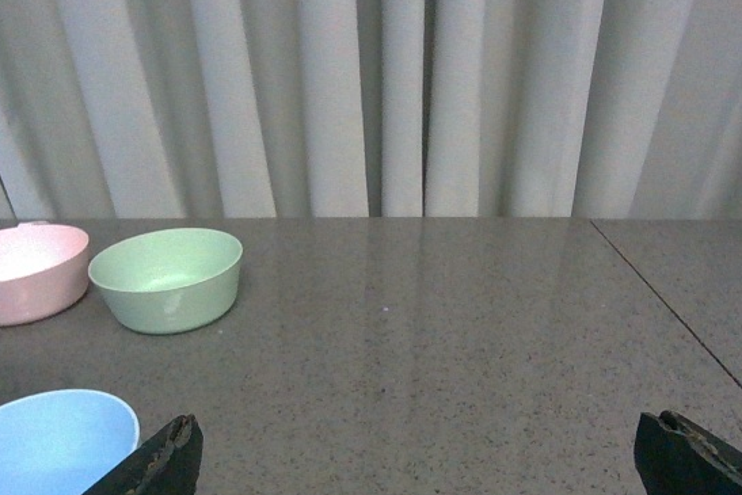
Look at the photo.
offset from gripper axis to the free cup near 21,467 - 15.6 centimeters left; 10.9 centimeters down.
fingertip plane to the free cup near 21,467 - 9.0 centimeters.
